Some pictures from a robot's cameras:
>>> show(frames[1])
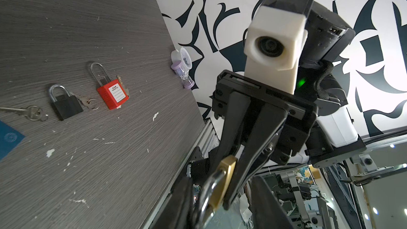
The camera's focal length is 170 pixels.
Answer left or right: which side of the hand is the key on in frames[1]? left
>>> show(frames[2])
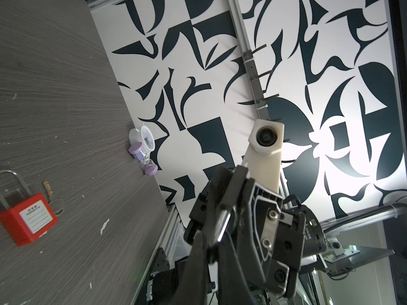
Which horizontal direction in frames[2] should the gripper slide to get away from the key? right
